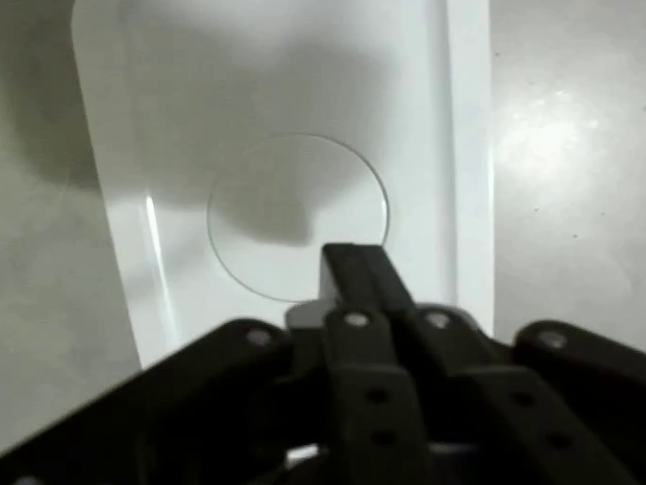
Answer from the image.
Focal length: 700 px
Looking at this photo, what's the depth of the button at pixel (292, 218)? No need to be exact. around 0.20 meters
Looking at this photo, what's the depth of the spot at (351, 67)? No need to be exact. around 0.18 meters
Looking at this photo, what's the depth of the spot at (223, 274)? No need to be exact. around 0.20 meters
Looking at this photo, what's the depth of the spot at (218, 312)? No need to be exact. around 0.21 meters
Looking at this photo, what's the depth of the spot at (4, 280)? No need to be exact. around 0.38 meters
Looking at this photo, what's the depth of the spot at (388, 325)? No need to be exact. around 0.13 meters
